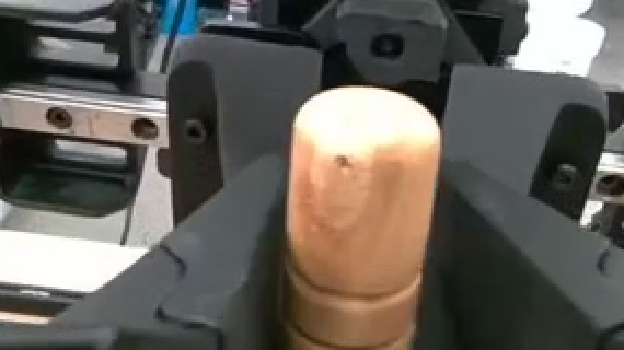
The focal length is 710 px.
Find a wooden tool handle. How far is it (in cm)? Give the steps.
Position in the image: (364, 162)
Edges: (286, 269), (419, 282)
Size in the image = √((419 - 286)² + (282 - 269)²) = 134 px
Actual size ≈ 1.5 cm
Depth = focal length · actual size / size in the image = 710 · 1.5 / 134 = 7.9 cm
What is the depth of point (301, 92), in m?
0.132
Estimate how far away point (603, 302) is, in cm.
6.2
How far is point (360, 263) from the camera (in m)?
0.078
